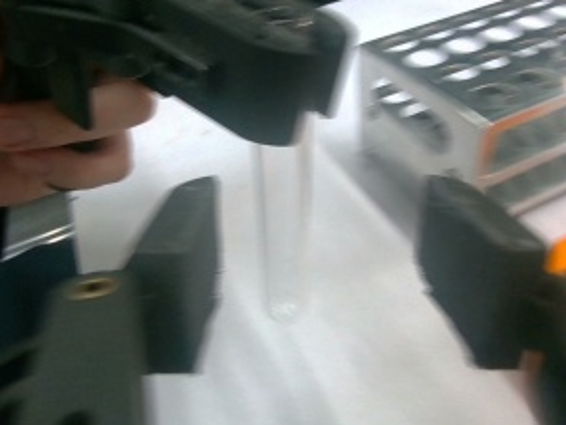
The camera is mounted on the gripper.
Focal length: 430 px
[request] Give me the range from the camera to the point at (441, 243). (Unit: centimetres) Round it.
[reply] Estimated at 9 cm.
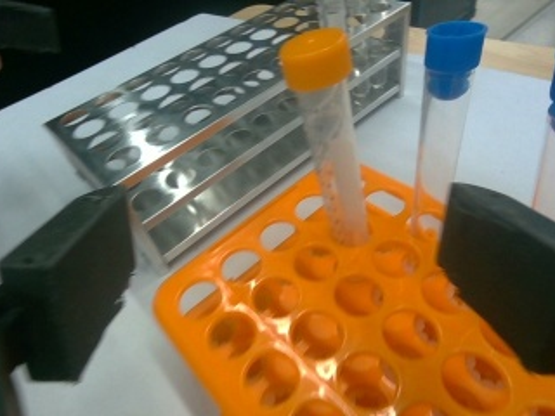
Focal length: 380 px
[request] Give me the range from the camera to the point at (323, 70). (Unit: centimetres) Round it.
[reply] Estimated at 11 cm.
